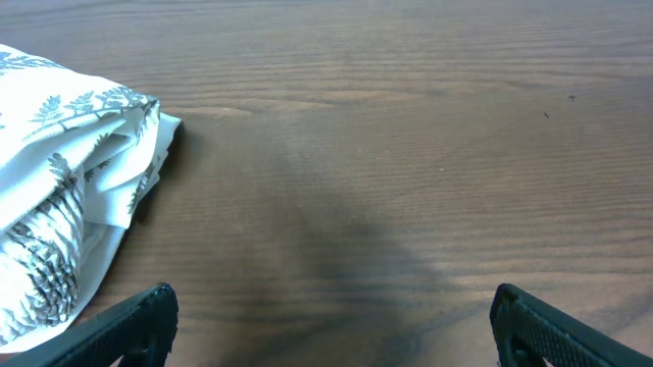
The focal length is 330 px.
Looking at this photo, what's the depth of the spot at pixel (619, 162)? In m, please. 0.251 metres or so.
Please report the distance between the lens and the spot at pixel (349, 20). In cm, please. It's 38.1 centimetres away.
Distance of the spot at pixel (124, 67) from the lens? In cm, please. It's roughly 34.1 centimetres from the lens.
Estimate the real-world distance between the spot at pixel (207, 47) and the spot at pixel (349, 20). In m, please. Just about 0.162 metres.
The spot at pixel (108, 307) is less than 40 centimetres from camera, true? Yep.
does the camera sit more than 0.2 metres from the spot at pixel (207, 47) Yep.
